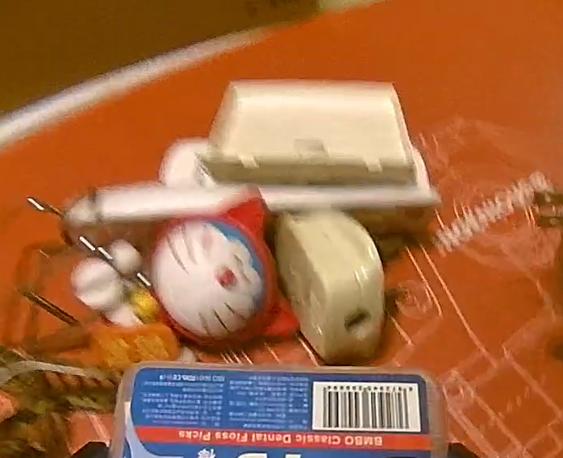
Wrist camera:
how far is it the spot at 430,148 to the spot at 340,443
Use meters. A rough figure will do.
Estimated: 0.20 meters.

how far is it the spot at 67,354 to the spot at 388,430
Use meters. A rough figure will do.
Estimated: 0.14 meters.

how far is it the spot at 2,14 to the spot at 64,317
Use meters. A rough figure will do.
Estimated: 0.17 meters.

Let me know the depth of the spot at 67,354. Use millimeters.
218 millimeters from the camera.

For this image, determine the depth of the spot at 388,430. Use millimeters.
That's 131 millimeters.

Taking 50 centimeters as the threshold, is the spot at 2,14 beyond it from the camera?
No

